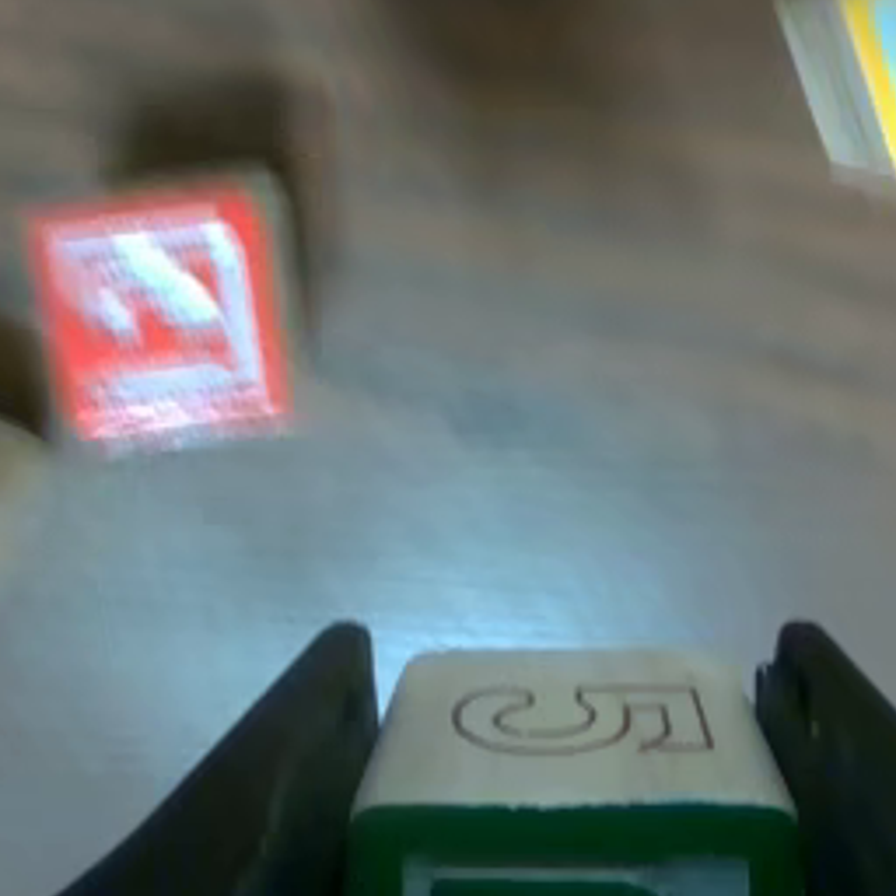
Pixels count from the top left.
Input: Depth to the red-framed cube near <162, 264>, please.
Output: ~147 mm
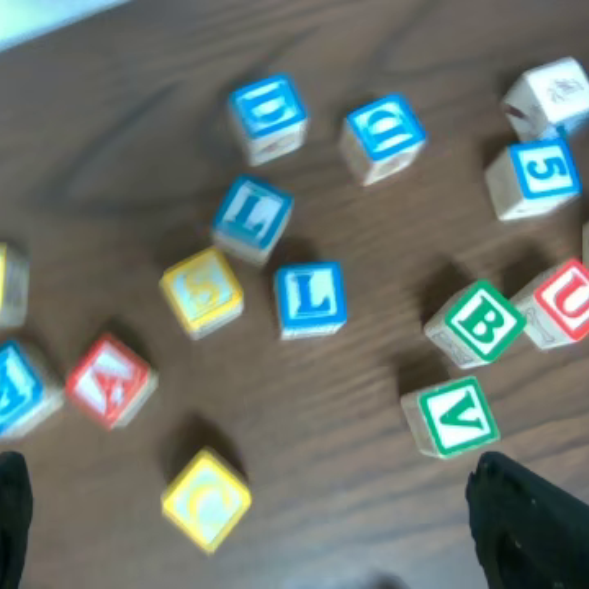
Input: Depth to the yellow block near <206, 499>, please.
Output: ~231 mm
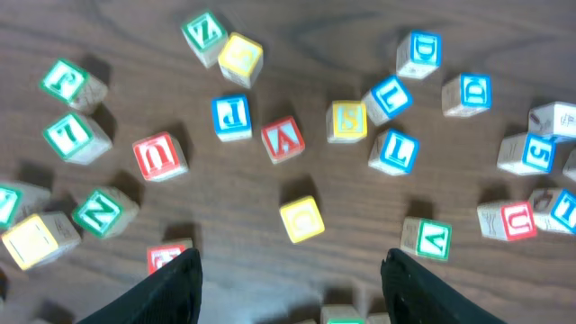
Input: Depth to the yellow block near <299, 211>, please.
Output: ~242 mm
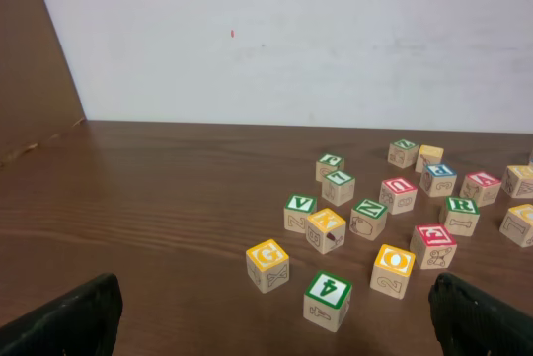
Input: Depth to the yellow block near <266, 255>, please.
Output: ~290 mm
